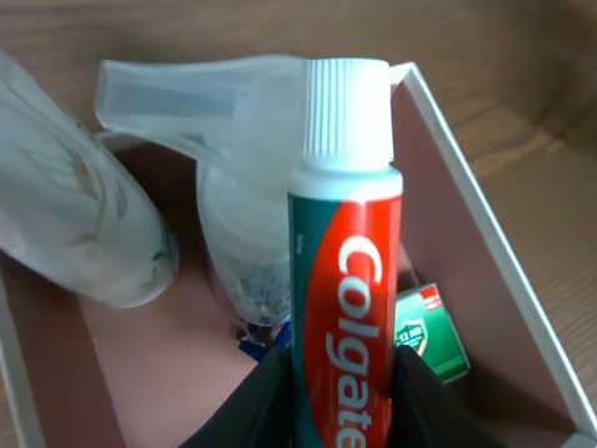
Prompt: closest to cam between the container near <67, 372> and the toothpaste tube near <343, 269>? Format: JSON
Response: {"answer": "toothpaste tube"}

Prompt: What is the depth value of the spot at pixel <55, 290>, in millimetres? A rough figure will do. Format: JSON
Response: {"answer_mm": 194}

Prompt: Is the spot at pixel <554, 77> less than 500 millimetres away from where the picture was taken? Format: JSON
Response: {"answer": true}

